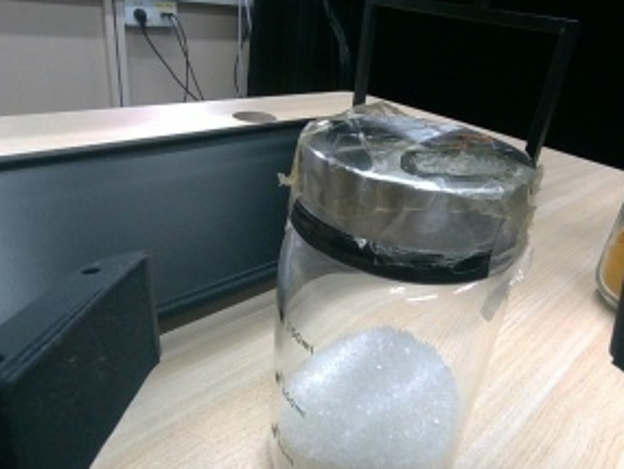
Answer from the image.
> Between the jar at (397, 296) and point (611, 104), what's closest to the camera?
The jar at (397, 296)
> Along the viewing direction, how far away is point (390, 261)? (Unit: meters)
0.100 meters
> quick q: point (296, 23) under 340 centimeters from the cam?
Yep
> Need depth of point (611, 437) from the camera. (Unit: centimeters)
18.1 centimeters
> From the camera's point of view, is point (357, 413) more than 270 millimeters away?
Nope
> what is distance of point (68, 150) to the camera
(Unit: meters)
0.372 meters
